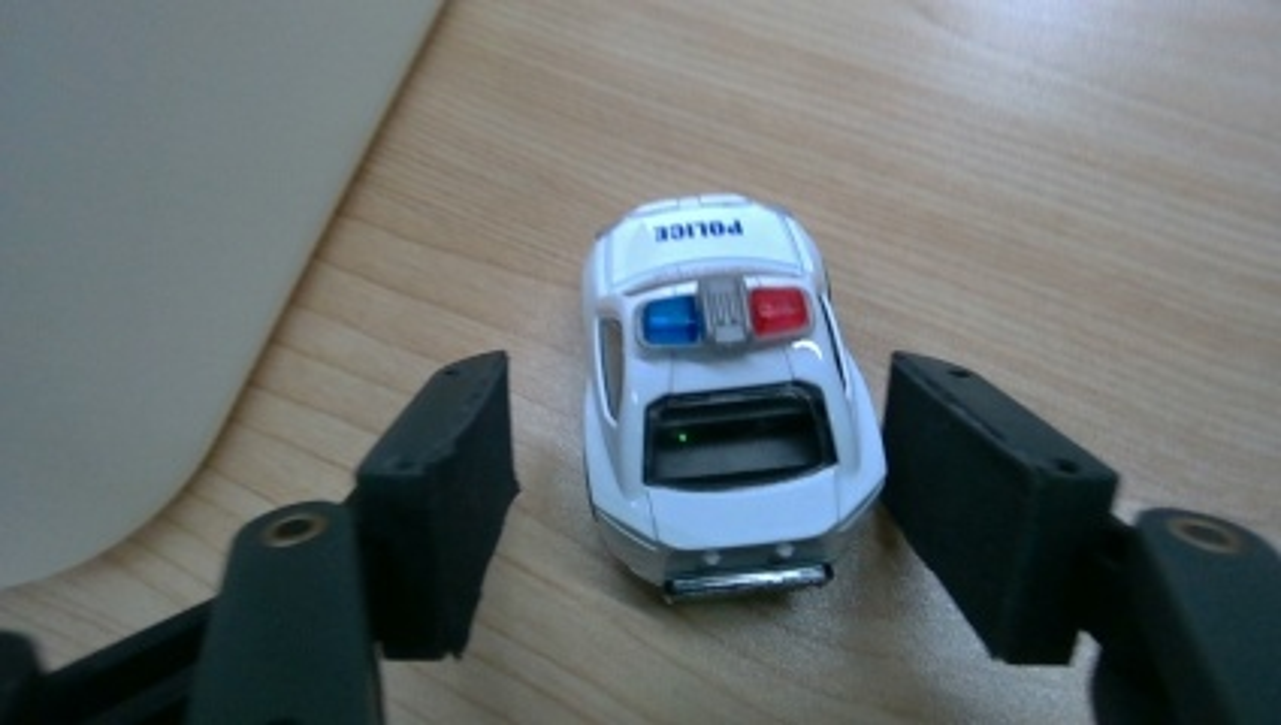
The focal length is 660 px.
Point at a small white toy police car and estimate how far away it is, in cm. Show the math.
Position in the image: (732, 433)
Opposite edges: (708, 198), (747, 589)
Size in pixels = √((747 - 708)² + (589 - 198)²) = 393 px
True size ≈ 5.9 cm
Depth = focal length × true size / size in pixels = 660 × 5.9 / 393 = 9.9 cm
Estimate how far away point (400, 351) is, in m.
0.12
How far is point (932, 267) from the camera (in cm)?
12.4
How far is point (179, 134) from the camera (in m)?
0.09
